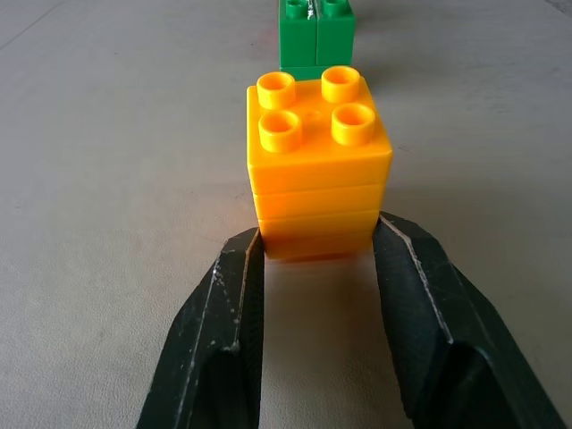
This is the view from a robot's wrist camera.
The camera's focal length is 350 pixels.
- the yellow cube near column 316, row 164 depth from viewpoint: 0.080 m
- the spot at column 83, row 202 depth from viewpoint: 0.125 m
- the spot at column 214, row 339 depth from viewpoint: 0.065 m
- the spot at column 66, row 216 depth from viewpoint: 0.121 m
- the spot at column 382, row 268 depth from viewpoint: 0.093 m
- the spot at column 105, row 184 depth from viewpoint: 0.131 m
